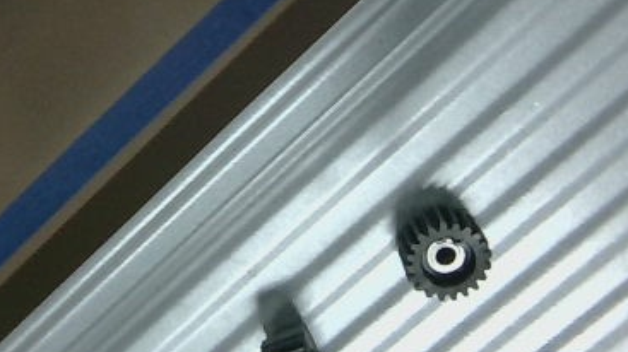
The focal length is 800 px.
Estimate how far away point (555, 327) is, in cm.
21.0
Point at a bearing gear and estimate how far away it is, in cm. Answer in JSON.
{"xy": [442, 245], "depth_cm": 19.7}
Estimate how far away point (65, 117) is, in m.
0.203
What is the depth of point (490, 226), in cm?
20.4
